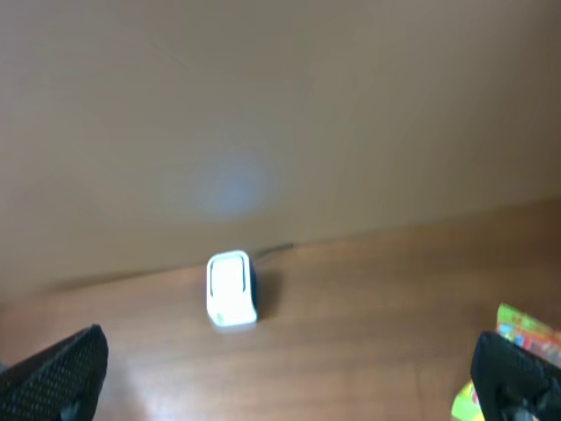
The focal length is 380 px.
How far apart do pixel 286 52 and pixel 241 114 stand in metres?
0.12

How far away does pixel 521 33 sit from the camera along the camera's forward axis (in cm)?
51.4

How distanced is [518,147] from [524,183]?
0.309 feet

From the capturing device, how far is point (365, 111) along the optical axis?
0.61 m

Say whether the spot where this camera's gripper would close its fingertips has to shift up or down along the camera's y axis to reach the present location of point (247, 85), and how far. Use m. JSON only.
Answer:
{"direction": "up", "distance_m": 0.225}

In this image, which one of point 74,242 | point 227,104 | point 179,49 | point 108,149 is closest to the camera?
point 179,49

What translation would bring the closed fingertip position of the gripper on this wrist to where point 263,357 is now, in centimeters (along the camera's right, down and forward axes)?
(-3.2, 22.9, 58.8)

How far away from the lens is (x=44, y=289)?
3.209 feet

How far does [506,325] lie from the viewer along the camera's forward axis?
55.0 cm

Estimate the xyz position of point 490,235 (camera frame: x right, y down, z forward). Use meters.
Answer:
(0.409, 0.049, 0.725)

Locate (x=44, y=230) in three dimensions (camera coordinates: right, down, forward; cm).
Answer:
(-50.8, 4.4, 82.6)

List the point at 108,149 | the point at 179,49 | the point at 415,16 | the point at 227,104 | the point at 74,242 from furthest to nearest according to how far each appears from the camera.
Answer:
1. the point at 74,242
2. the point at 108,149
3. the point at 227,104
4. the point at 179,49
5. the point at 415,16

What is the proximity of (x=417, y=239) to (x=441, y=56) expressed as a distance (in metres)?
0.36

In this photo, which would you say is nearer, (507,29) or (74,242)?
(507,29)

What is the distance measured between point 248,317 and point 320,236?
0.23m

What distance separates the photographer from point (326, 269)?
0.78 m

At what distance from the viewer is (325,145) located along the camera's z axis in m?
0.66

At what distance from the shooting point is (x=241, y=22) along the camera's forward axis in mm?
513

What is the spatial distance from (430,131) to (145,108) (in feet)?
1.54

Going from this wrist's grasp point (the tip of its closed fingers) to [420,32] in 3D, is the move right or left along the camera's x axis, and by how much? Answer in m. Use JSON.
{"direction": "right", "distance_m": 0.192}

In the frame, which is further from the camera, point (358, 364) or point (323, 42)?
point (358, 364)

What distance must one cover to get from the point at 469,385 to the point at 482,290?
0.560 ft

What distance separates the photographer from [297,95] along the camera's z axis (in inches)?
23.20

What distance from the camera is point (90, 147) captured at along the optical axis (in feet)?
2.18

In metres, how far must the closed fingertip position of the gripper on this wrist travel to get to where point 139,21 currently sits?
0.54

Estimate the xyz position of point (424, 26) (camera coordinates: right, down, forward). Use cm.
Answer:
(19.8, -25.3, 51.1)

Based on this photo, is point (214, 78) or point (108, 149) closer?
point (214, 78)
